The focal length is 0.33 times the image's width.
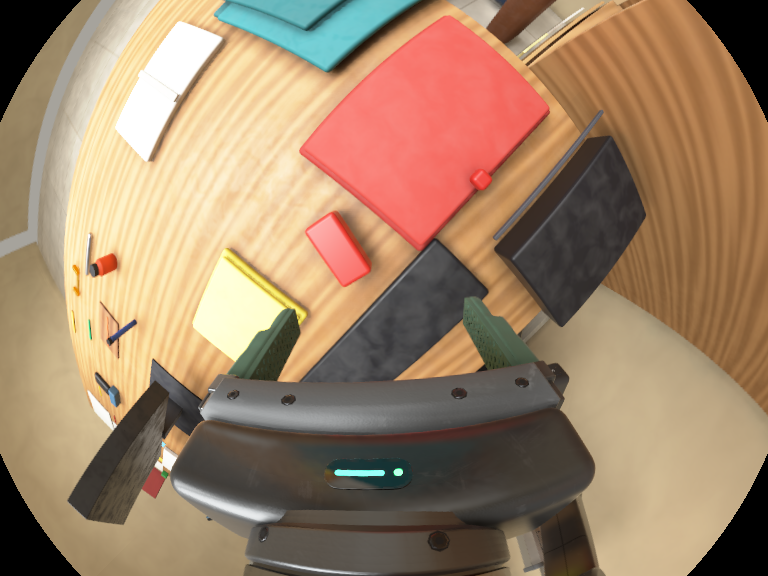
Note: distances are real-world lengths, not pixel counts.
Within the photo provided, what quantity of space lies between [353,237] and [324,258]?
6.0cm

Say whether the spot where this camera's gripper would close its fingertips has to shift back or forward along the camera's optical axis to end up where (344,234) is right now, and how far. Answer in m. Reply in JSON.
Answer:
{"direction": "forward", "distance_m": 0.225}

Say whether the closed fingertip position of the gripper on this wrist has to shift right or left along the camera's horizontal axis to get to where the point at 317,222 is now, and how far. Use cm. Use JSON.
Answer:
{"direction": "left", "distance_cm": 10.3}

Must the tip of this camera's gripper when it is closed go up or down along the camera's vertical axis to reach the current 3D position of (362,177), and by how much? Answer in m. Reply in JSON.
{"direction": "up", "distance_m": 0.191}

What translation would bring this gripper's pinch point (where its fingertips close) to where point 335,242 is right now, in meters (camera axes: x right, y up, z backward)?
(-0.074, 0.091, -0.228)

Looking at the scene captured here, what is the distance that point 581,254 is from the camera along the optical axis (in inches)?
14.54

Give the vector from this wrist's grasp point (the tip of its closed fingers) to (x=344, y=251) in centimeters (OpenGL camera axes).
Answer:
(-6.0, 7.7, -23.4)

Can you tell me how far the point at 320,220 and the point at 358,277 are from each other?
4.41 inches

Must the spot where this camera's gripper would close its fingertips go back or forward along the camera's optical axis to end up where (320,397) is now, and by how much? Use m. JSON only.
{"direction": "back", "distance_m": 0.095}

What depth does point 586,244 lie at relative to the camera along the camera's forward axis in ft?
1.19

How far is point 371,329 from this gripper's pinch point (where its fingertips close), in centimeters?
33.1

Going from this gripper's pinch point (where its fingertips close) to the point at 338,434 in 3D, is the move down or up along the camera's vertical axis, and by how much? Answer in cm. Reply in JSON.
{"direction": "down", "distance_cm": 1.9}

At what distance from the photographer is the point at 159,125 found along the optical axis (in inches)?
11.97

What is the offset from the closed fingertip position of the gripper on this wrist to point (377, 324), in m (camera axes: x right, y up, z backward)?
(-0.010, -0.052, -0.320)

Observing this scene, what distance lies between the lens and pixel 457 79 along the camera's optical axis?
0.990 ft

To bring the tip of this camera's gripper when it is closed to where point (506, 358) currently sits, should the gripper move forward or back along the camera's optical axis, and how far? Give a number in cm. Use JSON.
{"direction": "back", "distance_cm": 6.6}

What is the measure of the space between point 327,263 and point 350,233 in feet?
0.20

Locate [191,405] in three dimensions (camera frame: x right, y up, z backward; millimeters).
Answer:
(-655, -400, -615)

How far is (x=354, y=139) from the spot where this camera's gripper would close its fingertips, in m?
0.31

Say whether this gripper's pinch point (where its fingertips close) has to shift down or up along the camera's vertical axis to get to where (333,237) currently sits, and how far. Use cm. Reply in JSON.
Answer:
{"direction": "up", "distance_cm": 9.9}
